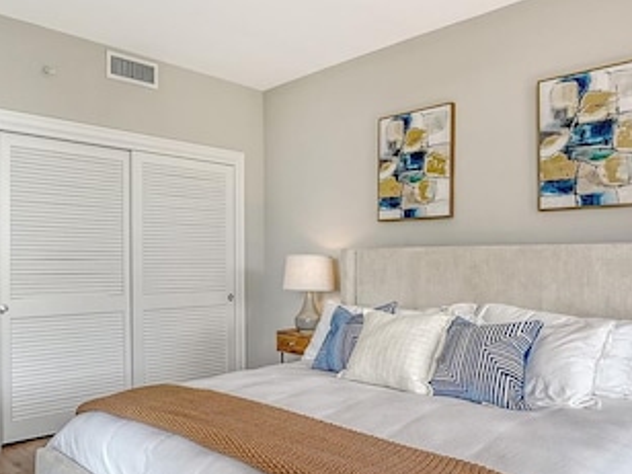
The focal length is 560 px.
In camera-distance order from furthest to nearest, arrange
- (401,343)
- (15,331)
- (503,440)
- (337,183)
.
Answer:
(337,183), (15,331), (401,343), (503,440)

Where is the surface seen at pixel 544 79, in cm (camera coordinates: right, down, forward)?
(126, -86, 318)

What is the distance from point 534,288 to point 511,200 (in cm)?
58

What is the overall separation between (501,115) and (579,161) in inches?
21.9

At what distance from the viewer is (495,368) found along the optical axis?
7.71 feet

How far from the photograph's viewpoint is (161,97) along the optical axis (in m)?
4.27

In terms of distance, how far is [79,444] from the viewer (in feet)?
6.95

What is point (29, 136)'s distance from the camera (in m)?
3.62

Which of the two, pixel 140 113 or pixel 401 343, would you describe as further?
pixel 140 113

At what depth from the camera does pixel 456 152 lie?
11.8 ft

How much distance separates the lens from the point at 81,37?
151 inches

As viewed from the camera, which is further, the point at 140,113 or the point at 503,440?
the point at 140,113

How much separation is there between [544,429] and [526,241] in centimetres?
151

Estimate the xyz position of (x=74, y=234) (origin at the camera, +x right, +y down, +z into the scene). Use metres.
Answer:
(-1.64, -0.01, 3.83)

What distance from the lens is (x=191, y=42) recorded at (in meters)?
3.91

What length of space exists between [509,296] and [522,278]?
121 mm

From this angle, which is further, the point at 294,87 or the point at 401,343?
the point at 294,87

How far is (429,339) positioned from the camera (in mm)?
2635

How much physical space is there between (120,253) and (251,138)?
154 centimetres

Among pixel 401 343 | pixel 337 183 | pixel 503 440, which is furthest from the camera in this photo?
pixel 337 183

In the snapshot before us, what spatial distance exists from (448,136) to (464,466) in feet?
8.08

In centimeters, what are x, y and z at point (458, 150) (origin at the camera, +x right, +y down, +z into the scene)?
(89, -53, 357)

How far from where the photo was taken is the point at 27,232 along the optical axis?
360cm
